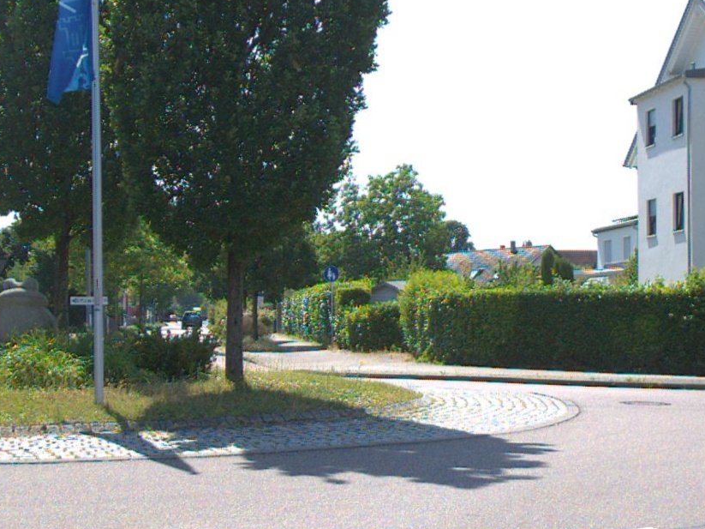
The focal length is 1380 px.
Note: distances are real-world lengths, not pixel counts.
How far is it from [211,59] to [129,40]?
5.21ft

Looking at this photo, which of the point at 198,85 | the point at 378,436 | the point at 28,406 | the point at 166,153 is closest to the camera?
the point at 378,436

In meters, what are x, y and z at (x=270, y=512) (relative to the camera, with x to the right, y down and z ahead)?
(-0.63, 1.80, 10.47)

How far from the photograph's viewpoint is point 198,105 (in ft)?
58.7

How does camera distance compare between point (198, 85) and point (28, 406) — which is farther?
point (198, 85)

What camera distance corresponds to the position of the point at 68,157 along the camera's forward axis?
2437 cm

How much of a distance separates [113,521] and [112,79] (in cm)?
962

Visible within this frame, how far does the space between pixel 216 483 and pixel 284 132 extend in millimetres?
7098

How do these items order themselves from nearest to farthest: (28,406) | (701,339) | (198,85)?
(28,406) → (198,85) → (701,339)

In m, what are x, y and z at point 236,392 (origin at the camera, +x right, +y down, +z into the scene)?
(-1.55, 1.63, 18.45)

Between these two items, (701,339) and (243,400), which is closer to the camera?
(243,400)

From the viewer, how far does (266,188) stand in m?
18.1

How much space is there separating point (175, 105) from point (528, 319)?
2009 cm

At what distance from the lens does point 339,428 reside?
1622 centimetres

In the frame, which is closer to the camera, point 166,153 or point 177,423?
point 177,423

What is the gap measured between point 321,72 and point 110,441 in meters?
6.02

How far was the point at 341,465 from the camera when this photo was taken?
1304 centimetres

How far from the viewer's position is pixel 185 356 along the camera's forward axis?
68.1ft

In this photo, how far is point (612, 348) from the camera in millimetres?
34976

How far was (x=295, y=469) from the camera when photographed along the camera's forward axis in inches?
506

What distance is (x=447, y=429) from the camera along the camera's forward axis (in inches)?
653

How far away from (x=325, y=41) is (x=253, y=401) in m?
4.65

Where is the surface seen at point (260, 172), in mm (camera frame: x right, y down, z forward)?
(-1196, -1138, 18130)
